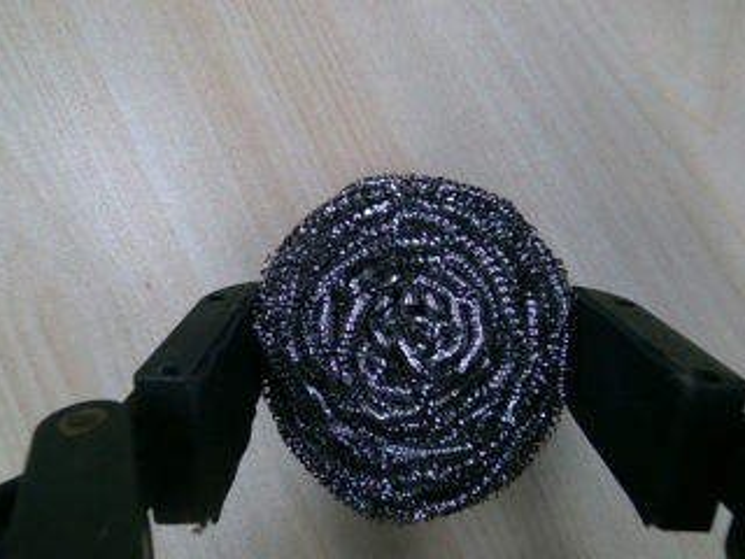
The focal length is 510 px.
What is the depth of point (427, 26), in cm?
12.3
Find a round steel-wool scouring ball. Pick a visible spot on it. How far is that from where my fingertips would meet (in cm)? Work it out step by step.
Where the fingertips would meet: pixel (402, 318), depth ~ 11.2 cm
Round steel-wool scouring ball: pixel (415, 294), depth ~ 7.5 cm
Ahead = object depth - fingertip depth = 7.5 - 11.2 = -3.7 cm
Right of the fingertips ~ -0.1 cm
Down from the fingertips ~ -0.6 cm
Distance = sqrt(ahead**2 + right**2 + down**2) = sqrt((-3.7)**2 + (-0.1)**2 + (-0.6)**2) = 3.7 cm
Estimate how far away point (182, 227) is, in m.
0.122
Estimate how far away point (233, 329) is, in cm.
7.8
